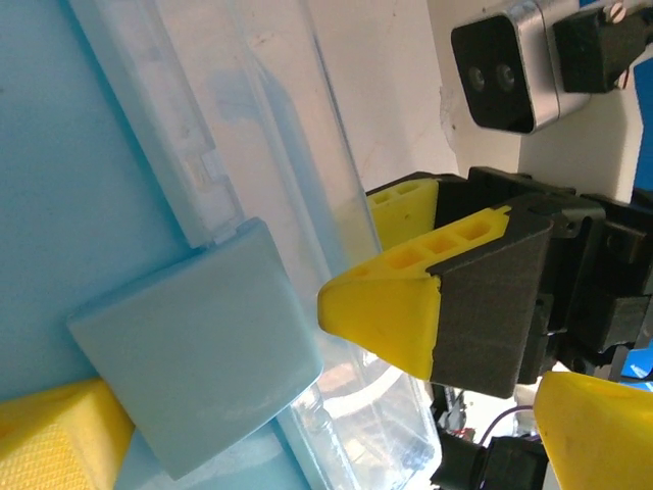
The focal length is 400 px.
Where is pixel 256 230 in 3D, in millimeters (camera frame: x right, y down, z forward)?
(-19, -4, 107)

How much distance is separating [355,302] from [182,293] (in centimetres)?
5.5

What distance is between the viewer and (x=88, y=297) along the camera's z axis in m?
0.09

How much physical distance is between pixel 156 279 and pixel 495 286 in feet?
0.31

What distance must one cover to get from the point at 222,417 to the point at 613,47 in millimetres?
159

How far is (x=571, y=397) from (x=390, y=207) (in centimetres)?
11.0

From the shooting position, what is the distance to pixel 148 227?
9.8 centimetres

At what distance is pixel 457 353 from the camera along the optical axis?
0.12m

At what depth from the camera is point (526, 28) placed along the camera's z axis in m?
0.13

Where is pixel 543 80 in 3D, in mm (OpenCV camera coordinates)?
(74, -56, 136)

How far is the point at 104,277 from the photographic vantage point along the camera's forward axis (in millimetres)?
93

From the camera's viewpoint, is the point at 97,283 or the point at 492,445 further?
the point at 492,445

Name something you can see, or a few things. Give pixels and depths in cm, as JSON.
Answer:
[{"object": "matt opaque latch", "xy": [194, 347], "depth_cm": 9.8}]

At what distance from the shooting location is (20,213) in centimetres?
8.1

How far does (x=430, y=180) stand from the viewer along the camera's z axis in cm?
19.3

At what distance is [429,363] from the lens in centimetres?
12.3

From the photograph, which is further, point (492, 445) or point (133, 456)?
point (492, 445)

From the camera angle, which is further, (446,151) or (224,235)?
(446,151)
